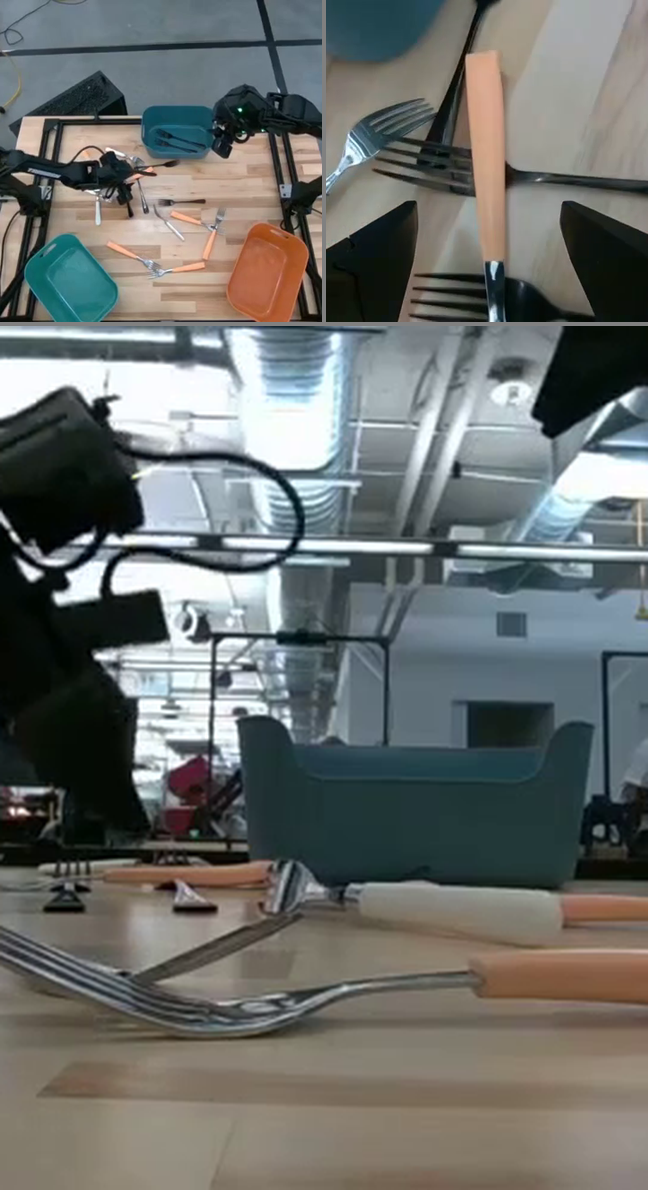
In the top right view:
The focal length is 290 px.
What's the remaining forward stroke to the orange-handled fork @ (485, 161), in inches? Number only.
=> 1.6
